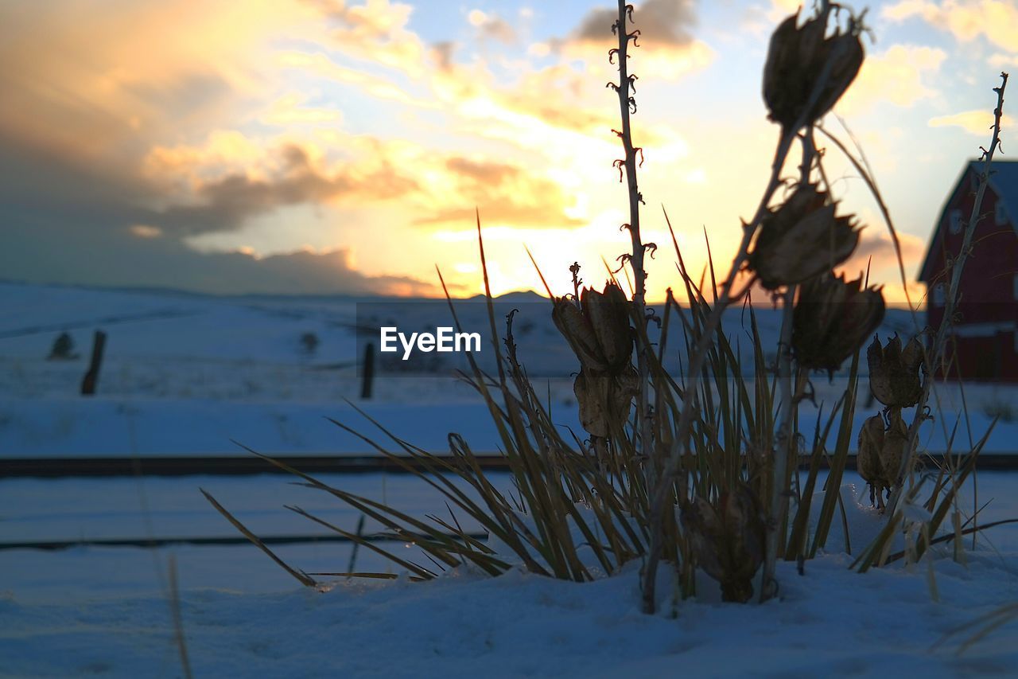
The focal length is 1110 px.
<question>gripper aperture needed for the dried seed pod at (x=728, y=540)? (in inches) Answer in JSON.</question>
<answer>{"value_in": 1.3}</answer>
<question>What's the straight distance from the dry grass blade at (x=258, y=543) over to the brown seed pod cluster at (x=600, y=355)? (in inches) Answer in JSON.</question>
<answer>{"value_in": 8.1}</answer>
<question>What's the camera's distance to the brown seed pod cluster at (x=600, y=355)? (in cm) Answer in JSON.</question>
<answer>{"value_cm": 54.0}</answer>
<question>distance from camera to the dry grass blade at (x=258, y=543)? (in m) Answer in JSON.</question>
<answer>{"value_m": 0.581}</answer>
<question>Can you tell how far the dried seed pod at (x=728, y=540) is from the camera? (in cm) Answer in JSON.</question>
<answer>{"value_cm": 47.7}</answer>
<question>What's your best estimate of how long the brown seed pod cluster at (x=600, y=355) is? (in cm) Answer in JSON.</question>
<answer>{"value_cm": 7.3}</answer>
